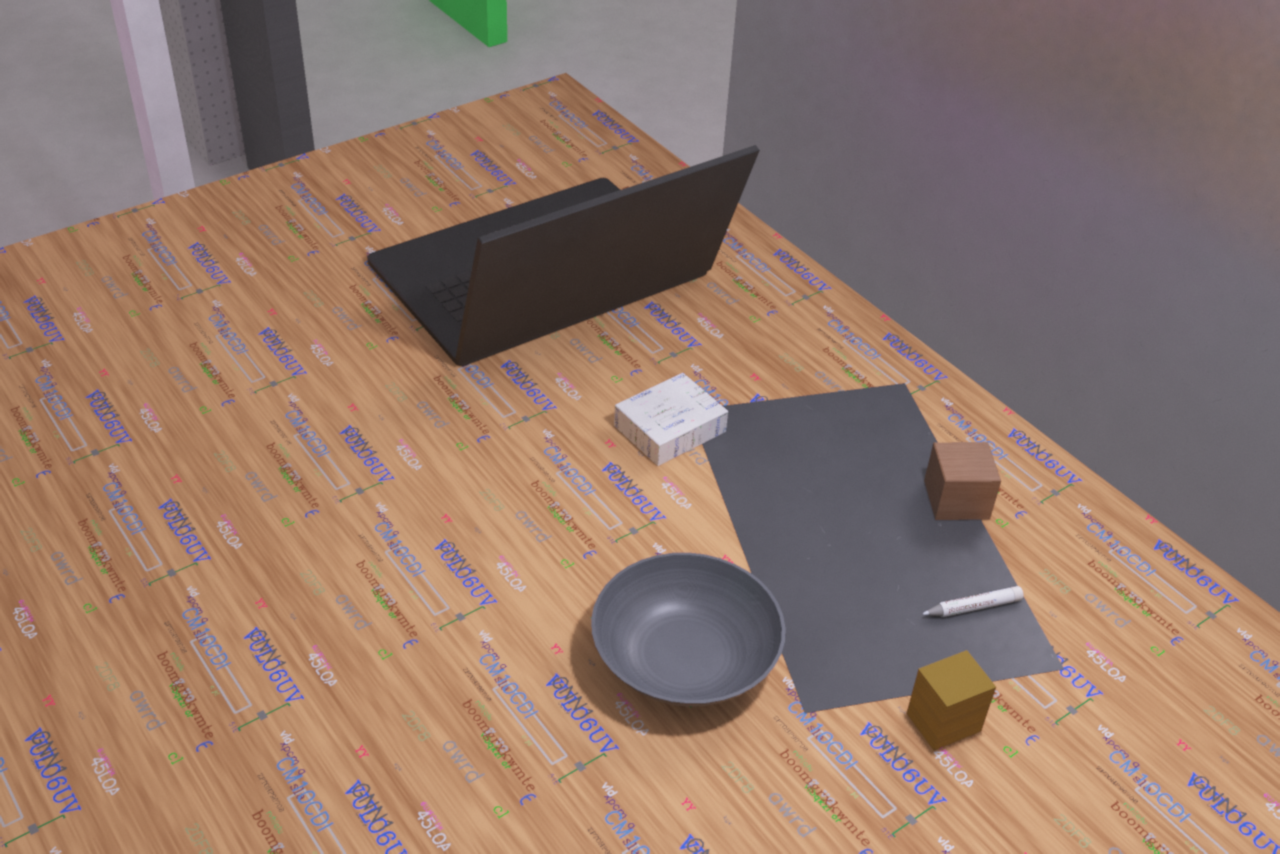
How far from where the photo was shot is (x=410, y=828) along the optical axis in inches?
43.31

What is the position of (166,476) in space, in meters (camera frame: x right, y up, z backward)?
(-0.449, -0.047, -1.368)

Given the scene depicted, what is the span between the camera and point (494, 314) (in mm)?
1451

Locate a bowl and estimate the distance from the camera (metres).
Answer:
[688, 628], 1.252 metres

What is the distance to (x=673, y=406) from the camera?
1427 millimetres

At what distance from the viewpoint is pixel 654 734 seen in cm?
117.3

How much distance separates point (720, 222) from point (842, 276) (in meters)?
0.628

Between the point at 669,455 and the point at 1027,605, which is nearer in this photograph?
the point at 1027,605

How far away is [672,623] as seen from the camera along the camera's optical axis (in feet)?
4.117

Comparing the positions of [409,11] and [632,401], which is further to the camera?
[409,11]

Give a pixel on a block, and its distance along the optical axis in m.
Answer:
[950,700], 1.137 m

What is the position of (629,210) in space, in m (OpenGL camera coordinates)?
(-0.010, 0.214, -1.428)

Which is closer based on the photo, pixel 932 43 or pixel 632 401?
pixel 632 401

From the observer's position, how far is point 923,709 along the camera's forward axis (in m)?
1.170

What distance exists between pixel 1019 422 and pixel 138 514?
2.847ft

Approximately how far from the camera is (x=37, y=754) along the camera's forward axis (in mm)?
1135

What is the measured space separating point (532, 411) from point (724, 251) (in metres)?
0.356

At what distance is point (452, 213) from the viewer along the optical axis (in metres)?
1.711

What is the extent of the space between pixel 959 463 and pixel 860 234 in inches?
31.05
